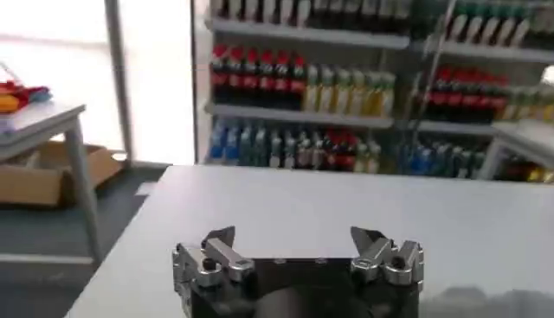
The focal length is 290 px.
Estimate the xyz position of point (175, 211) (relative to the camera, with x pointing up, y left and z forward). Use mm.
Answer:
(-76, 160, 446)

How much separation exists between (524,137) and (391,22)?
70.6cm

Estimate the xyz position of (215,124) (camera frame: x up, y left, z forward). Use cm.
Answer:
(20.7, 33.7, 155.9)

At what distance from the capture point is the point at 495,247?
430 millimetres

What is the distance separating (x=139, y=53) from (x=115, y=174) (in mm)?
863

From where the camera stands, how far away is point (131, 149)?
6.667 ft

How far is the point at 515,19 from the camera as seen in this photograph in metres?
1.26

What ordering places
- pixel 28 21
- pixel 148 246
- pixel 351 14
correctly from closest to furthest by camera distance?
pixel 148 246 → pixel 351 14 → pixel 28 21

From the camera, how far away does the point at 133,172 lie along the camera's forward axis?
82.12 inches

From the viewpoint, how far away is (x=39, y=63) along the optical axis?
181.0 centimetres

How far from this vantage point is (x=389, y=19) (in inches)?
49.27

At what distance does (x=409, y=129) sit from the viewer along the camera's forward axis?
4.196 ft

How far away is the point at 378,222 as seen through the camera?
46.5cm

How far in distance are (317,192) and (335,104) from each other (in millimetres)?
887

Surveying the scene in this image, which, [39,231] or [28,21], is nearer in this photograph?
[39,231]

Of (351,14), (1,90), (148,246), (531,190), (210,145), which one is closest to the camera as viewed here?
(148,246)

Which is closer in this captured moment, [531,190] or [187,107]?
[531,190]

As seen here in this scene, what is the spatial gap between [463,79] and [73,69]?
226.8cm

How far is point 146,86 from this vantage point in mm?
1873

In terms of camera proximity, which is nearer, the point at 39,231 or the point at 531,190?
the point at 531,190

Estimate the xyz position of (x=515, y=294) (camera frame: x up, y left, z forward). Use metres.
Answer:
(-0.162, -0.293, 0.350)

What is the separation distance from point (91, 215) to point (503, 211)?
1240 mm

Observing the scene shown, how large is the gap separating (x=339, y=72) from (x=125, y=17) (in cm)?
135.0
